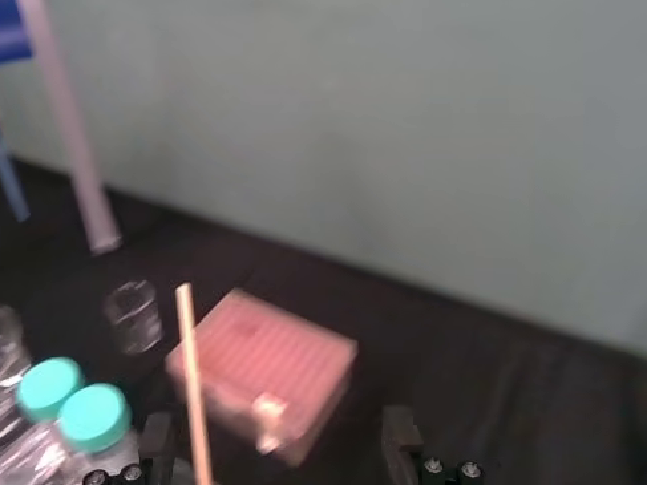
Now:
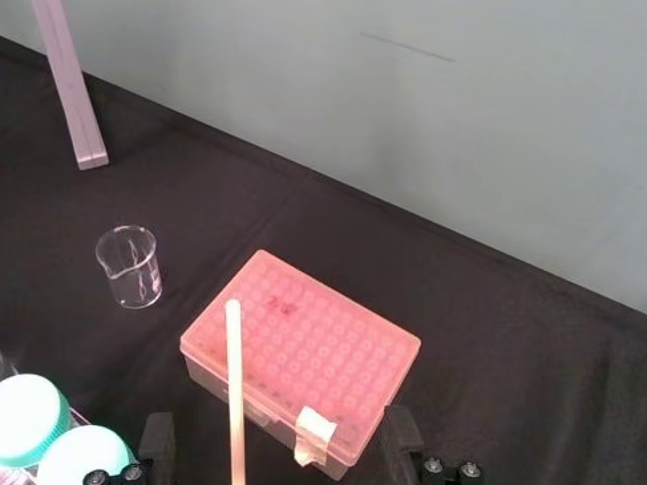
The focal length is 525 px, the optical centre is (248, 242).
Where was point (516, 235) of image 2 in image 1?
[488, 294]
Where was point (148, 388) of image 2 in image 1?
[149, 407]
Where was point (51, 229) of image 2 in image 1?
[74, 297]
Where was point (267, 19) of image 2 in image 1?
[250, 131]
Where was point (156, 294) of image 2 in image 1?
[155, 338]
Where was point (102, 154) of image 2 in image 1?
[115, 239]
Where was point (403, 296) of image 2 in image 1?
[354, 326]
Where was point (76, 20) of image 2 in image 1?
[97, 148]
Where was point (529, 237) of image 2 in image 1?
[499, 293]
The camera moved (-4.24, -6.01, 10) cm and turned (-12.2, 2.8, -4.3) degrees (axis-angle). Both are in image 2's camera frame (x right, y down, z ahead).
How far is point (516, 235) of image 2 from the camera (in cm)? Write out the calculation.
Match in image 1: (488, 294)
Lens distortion: small
With the camera's turn undone = (488, 294) rotated by (12.2, -2.8, 4.3) degrees = (457, 199)
Disparity in x = 457 - 516 = -59 px
Pixels from centre = 457 - 248 = 209 px
Depth = (focal length * move right - pixels from centre * move ahead) / disparity = (525 * (-4.24) - 209 * 10) / (-59) = (-2226 - 2090) / (-59) = -4316 / (-59) = 73.2 cm
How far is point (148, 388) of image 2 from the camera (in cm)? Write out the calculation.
Match in image 1: (149, 407)
Lens distortion: small
With the camera's turn undone = (149, 407) rotated by (12.2, -2.8, 4.3) degrees = (119, 283)
Disparity in y = 283 - 388 = -105 px
Pixels from centre = 283 - 242 = 41 px
Depth = (focal length * move down - pixels from centre * move ahead) / disparity = (525 * (-6.01) - 41 * 10) / (-105) = (-3155.25 - 410) / (-105) = -3565.25 / (-105) = 34.0 cm
